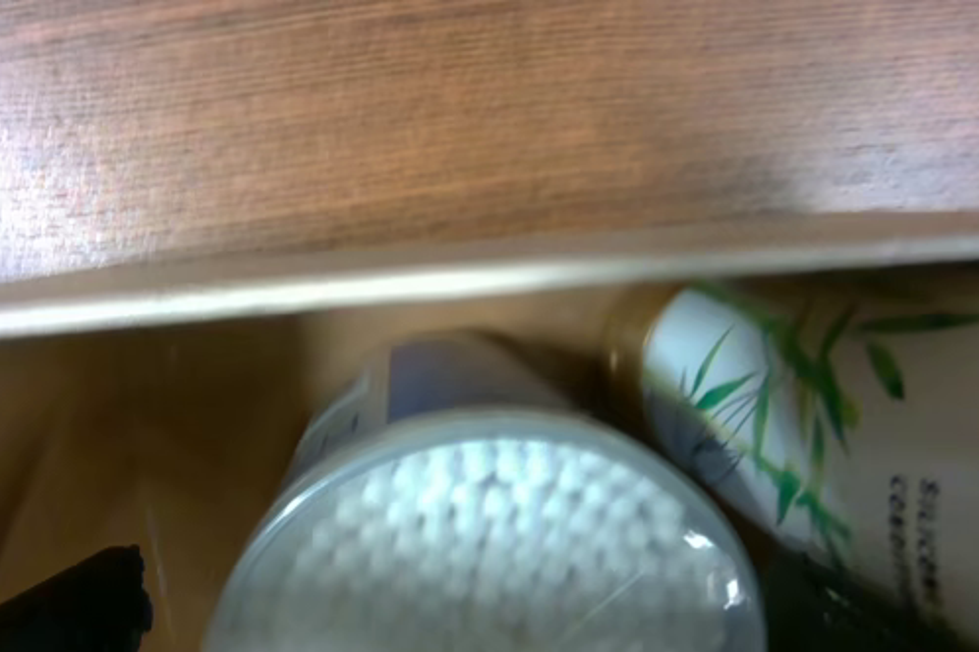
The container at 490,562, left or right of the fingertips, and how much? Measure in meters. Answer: Roughly 0.005 m right for the container at 490,562.
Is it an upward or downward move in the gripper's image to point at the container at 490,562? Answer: It's up.
